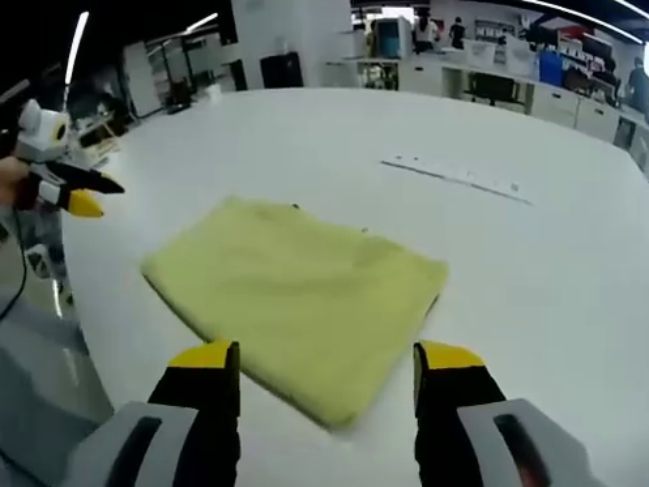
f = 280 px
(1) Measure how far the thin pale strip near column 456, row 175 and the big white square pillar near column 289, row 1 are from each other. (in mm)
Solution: 2845mm
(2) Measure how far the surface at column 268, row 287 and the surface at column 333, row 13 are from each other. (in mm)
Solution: 3340mm
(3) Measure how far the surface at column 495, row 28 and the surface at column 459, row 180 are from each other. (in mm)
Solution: 7076mm
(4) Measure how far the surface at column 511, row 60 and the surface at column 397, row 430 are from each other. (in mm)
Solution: 2458mm
